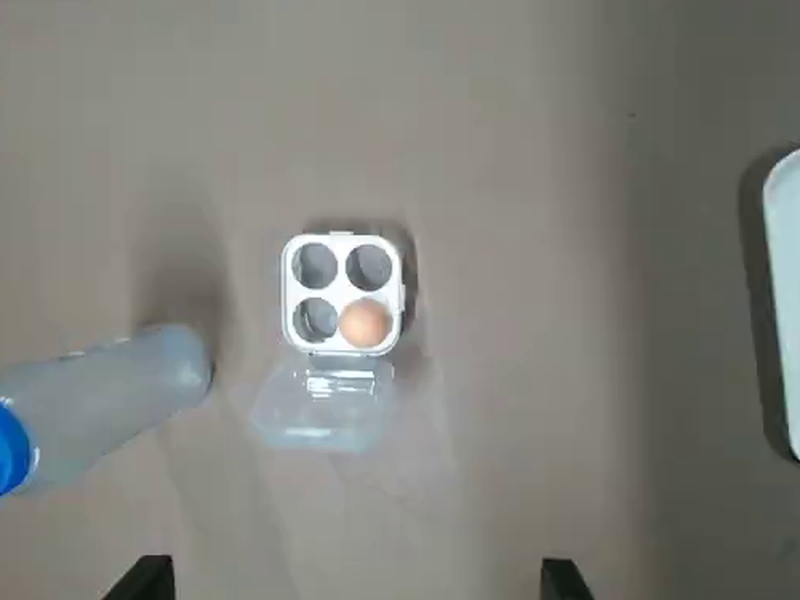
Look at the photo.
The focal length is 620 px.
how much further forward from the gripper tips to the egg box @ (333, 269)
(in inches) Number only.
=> 15.5
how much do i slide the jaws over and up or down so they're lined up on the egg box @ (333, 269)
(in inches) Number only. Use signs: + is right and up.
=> (-2.0, +3.3)
